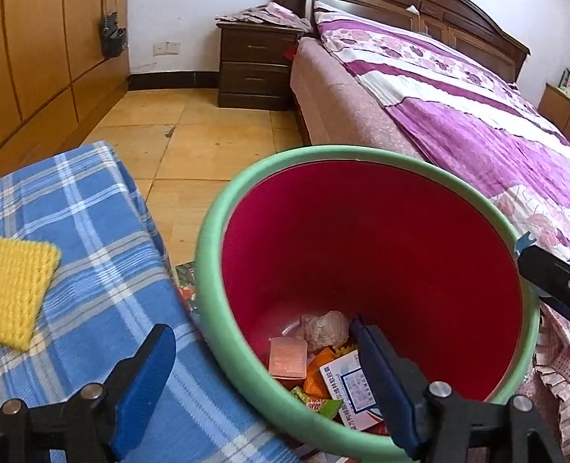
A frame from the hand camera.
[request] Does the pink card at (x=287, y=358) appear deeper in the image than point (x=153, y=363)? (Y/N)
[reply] Y.
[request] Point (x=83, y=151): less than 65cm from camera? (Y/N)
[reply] Y.
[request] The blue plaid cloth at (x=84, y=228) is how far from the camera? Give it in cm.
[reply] 19.7cm.
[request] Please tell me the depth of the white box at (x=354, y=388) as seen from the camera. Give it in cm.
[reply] 30.0cm.
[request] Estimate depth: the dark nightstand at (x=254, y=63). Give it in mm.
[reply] 1501mm.
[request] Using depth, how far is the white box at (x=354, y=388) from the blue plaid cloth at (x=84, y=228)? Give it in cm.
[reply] 30.6cm.
